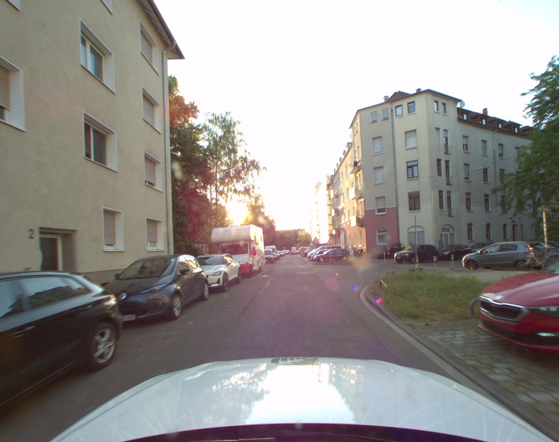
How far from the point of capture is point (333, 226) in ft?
198

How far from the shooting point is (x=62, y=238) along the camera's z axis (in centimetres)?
942

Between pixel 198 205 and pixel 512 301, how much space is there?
2252cm

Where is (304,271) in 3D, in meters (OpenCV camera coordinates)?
(1.75, 3.50, 19.96)

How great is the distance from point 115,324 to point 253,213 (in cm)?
2740

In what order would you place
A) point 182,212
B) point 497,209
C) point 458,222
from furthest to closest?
point 497,209 → point 458,222 → point 182,212

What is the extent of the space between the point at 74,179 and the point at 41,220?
1.88 meters

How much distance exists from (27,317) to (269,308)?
5330mm

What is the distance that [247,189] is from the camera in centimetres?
3113

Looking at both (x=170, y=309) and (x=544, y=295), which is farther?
(x=170, y=309)

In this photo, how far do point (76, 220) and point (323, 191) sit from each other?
2317 inches

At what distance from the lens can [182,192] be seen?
22998mm

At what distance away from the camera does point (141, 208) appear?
13687 millimetres

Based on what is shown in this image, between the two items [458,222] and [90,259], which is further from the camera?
[458,222]

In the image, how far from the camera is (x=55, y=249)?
940 centimetres

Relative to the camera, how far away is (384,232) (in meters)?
38.0

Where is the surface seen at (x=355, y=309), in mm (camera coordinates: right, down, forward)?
(1947, 2220, 7097)

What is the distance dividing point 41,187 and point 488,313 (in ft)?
35.4

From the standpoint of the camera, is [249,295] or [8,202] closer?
[8,202]

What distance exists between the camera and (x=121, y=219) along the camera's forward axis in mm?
12062

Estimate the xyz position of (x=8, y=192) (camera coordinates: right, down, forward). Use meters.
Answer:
(-6.59, -0.66, 7.45)

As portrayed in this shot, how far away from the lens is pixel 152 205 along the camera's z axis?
1475 cm

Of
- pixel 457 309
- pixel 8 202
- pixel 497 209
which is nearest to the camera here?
pixel 457 309
